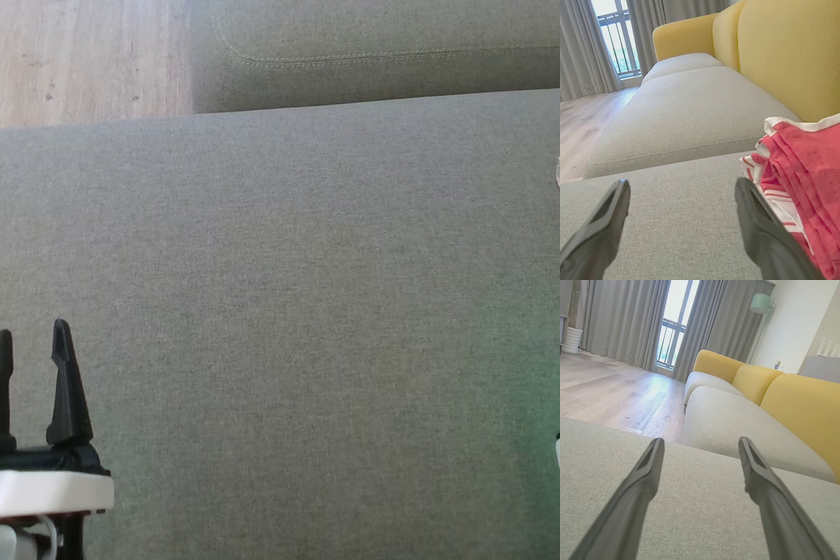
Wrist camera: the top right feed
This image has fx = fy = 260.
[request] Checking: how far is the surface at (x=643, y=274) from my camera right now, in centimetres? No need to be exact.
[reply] 21
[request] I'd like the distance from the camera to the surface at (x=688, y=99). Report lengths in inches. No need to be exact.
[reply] 33
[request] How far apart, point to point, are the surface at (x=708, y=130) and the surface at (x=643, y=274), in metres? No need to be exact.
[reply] 0.43
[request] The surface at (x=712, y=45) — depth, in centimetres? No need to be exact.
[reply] 264
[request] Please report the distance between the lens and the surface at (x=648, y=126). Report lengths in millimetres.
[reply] 684
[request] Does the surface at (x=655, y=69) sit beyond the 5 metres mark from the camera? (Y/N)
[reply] N
